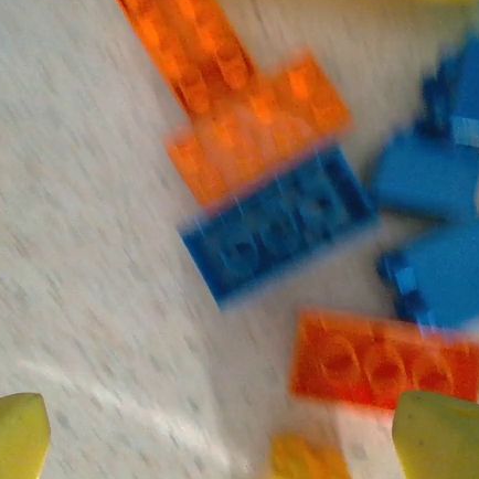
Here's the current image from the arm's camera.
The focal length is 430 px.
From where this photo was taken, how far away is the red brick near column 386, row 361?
Approximately 14.9 centimeters.
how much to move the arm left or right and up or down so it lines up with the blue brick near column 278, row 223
2.1 centimeters to the right / 1.4 centimeters up.
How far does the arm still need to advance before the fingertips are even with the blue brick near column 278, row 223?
Approximately 7.5 centimeters.
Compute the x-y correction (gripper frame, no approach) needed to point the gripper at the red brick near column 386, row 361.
5.8 centimeters to the right / 2.7 centimeters down.
